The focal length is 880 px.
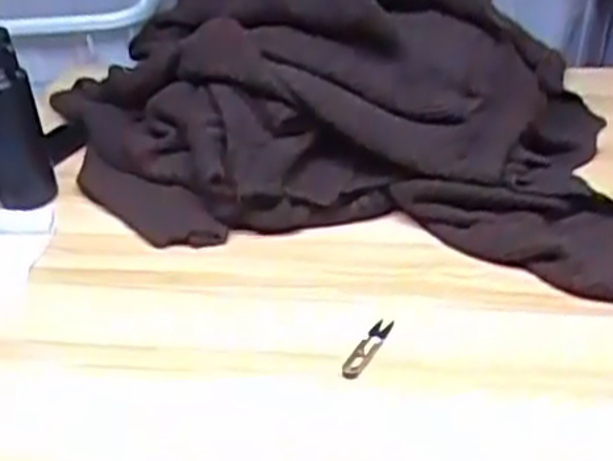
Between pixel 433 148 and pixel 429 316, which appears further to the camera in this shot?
pixel 433 148

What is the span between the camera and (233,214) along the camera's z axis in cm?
111.9

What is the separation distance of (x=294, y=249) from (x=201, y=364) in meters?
0.21

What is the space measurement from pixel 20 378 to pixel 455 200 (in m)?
0.55

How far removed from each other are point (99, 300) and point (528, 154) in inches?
22.92

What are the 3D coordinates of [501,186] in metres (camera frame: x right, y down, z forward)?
(0.249, -0.056, 1.113)

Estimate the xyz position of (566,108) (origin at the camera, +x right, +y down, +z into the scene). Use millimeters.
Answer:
(389, -182, 1309)

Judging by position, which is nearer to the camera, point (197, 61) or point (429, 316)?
point (429, 316)

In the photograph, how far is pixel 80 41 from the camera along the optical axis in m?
1.59

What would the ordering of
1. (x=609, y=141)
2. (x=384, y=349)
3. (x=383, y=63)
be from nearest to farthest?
(x=384, y=349) < (x=383, y=63) < (x=609, y=141)

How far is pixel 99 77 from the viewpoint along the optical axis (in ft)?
4.83

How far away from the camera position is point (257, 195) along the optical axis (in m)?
1.10

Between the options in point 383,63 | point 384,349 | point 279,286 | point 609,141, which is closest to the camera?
point 384,349

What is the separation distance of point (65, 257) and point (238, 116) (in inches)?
11.30

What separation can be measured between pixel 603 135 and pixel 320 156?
0.47m

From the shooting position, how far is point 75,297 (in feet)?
3.46

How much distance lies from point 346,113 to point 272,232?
0.18 m

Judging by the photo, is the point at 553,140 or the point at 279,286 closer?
the point at 279,286

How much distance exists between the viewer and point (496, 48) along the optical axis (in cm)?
124.1

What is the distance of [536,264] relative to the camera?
1.03 metres

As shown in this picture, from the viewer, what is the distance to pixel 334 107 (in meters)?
1.14

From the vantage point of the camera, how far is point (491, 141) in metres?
1.15

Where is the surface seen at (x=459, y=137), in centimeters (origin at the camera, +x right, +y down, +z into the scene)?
(19.8, -12.0, 113.4)
